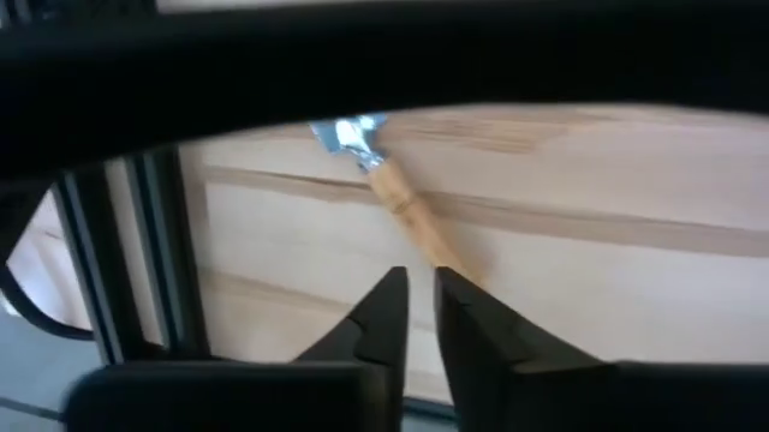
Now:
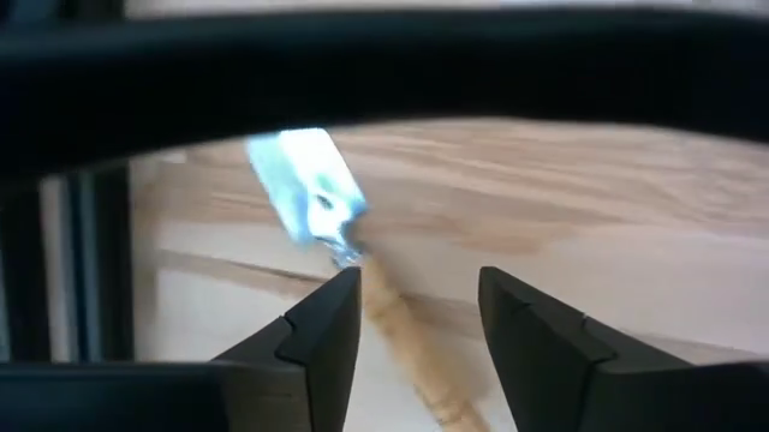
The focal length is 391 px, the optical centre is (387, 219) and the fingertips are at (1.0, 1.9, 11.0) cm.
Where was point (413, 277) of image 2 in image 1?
[429, 177]
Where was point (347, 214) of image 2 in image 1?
[370, 124]
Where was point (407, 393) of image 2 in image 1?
[427, 270]
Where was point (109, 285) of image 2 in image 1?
[167, 200]
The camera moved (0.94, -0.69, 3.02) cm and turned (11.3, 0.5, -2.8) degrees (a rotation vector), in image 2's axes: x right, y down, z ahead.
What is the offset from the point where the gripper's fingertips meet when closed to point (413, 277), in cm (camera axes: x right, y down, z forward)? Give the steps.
Same point in image 1: (429, 177)
Lens distortion: small
Corrected for the turn = (429, 177) rotated by (-11.3, -0.5, 2.8) degrees = (426, 256)
Shift in y = 256 − 277 = -21 px
Pixels from centre = 256 − 219 = 37 px
Depth = (focal length × move down − pixels from centre × move ahead) ÷ shift = (391 × (-0.69) − 37 × 3.02) ÷ (-21) = (-269.79 − 111.74) ÷ (-21) = -381.53 ÷ (-21) = 18.2 cm
Right of the camera = (x − centre x) × depth ÷ focal length = (413 − 387) × 18.2 ÷ 391 = 1.2 cm
Down from the camera = (y − centre y) × depth ÷ focal length = (277 − 219) × 18.2 ÷ 391 = 2.7 cm
Offset = (right, down, depth) − fingertips = (1.2, 2.7, 18.2) − (1.0, 1.9, 11.0) = (0.2, 0.8, 7.2) cm
Is that point where the fingertips would close? no
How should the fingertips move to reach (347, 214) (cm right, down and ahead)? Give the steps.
Same point in image 1: (370, 124)
Lens distortion: small
Corrected for the turn = (370, 124) rotated by (-11.3, -0.5, 2.8) degrees = (370, 202)
Shift in x = 370 − 347 = 23 px
Pixels from centre = 370 − 387 = -17 px
Depth = (focal length × move right − pixels from centre × move ahead) ÷ shift = (391 × 0.94 − (-17) × 3.02) ÷ 23 = (367.54 − (-51.34)) ÷ 23 = 418.88 ÷ 23 = 18.2 cm
Right of the camera = (x − centre x) × depth ÷ focal length = (347 − 387) × 18.2 ÷ 391 = -1.9 cm
Down from the camera = (y − centre y) × depth ÷ focal length = (214 − 219) × 18.2 ÷ 391 = -0.2 cm
Offset = (right, down, depth) − fingertips = (-1.9, -0.2, 18.2) − (1.0, 1.9, 11.0) = (-2.9, -2.1, 7.2) cm
Is that point where the fingertips would close? no
